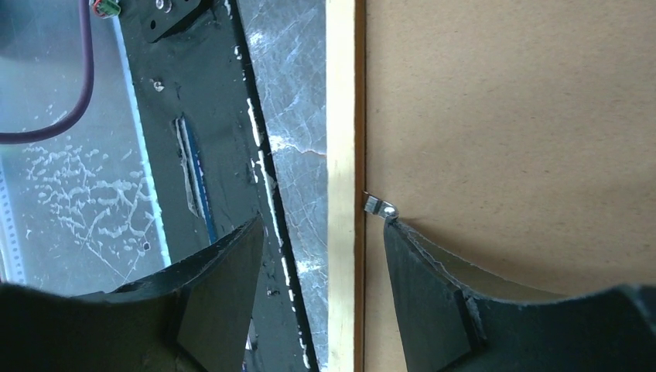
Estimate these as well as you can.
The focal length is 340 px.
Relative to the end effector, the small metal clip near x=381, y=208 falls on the right.
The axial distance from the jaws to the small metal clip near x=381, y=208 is 11 mm.
